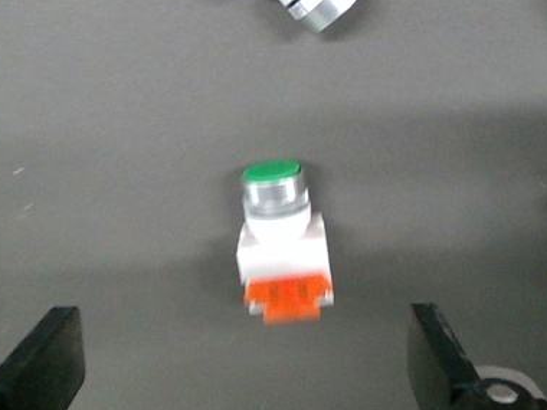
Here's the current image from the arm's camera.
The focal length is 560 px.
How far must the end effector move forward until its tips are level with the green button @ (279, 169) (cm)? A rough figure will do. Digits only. 8
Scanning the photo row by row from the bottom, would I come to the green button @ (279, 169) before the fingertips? no
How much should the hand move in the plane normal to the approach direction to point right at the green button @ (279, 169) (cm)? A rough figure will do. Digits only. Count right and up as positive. (1, 4)
